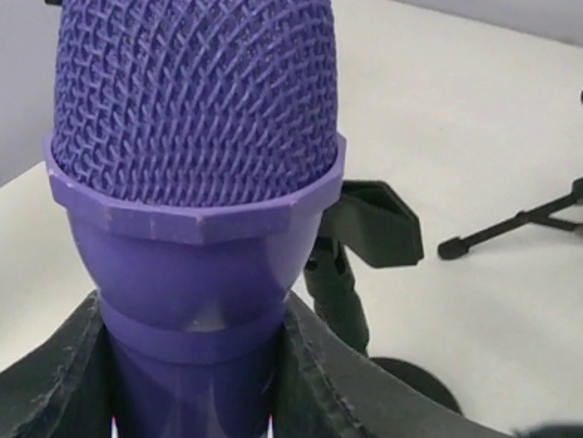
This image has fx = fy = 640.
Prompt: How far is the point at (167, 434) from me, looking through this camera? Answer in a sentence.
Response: From the look of it, the point at (167, 434) is 5 inches from the camera.

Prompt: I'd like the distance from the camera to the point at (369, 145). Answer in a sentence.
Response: The estimated depth of the point at (369, 145) from the camera is 26 inches.

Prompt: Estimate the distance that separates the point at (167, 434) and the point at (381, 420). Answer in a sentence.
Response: A straight line from the point at (167, 434) to the point at (381, 420) would be 2 inches long.

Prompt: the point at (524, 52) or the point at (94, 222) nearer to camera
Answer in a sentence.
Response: Looking at the point at (524, 52) and the point at (94, 222), the camera sits closer to the point at (94, 222).

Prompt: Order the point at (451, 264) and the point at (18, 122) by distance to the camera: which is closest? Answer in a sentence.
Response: In the comparison between the point at (451, 264) and the point at (18, 122), the closer to the camera is the point at (451, 264).

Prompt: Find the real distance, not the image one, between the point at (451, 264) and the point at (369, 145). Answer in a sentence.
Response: The Euclidean distance from the point at (451, 264) to the point at (369, 145) measures 7 inches.

